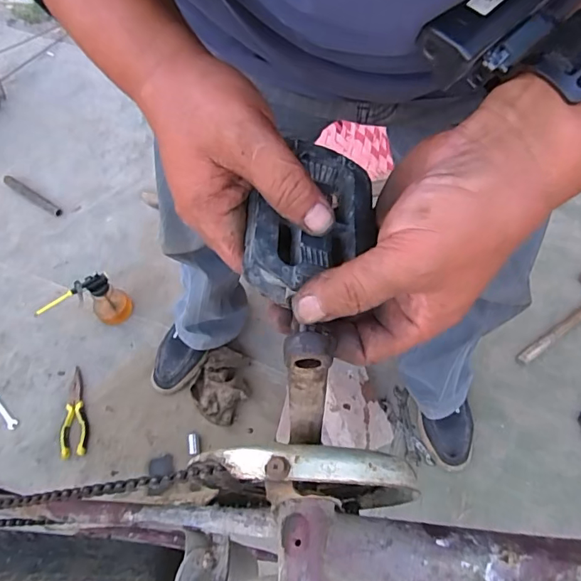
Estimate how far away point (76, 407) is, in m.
0.988
